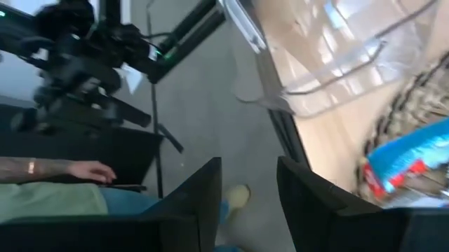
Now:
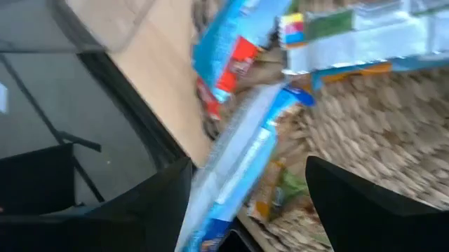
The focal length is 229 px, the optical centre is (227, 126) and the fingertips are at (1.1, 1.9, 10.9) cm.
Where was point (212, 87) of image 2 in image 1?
[384, 179]
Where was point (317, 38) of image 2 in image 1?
out of view
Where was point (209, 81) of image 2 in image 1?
[383, 174]
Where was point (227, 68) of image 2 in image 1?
[402, 173]
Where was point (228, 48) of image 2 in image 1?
[410, 162]
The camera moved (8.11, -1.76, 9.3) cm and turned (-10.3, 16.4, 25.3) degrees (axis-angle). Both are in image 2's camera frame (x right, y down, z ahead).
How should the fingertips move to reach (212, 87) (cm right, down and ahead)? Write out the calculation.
In image 1: (384, 179)
Lens distortion: small
Without the rotation = (384, 179) rotated by (10.3, -16.4, -25.3) degrees = (301, 85)
Disparity in x = 301 − 212 = 89 px
Pixels from centre = 301 − 227 = 74 px
Depth = (focal length × move right − pixels from centre × move ahead) / disparity = (229 × 8.11 − 74 × 9.3) / 89 = (1857.19 − 688.2) / 89 = 1168.99 / 89 = 13.1 cm
Right of the camera = (x − centre x) × depth / focal length = (212 − 227) × 13.1 / 229 = -0.9 cm
Down from the camera = (y − centre y) × depth / focal length = (87 − 126) × 13.1 / 229 = -2.2 cm
From the fingertips = (right, down, depth) − fingertips = (-0.9, -2.2, 13.1) − (1.1, 1.9, 10.9) = (-2.0, -4.1, 2.2) cm
Between the fingers? no
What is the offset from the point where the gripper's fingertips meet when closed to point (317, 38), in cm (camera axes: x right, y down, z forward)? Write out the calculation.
In image 1: out of view, so can't triangulate
Depth by eye ≈ 11.2 cm
Right of the camera = (x − centre x) × depth / focal length = (317 − 227) × 11.2 / 229 = 4.4 cm
Down from the camera = (y − centre y) × depth / focal length = (38 − 126) × 11.2 / 229 = -4.3 cm
From the fingertips = (right, down, depth) − fingertips = (4.4, -4.3, 11.2) − (1.1, 1.9, 10.9) = (3.3, -6.2, 0.3) cm
Between the fingers? no
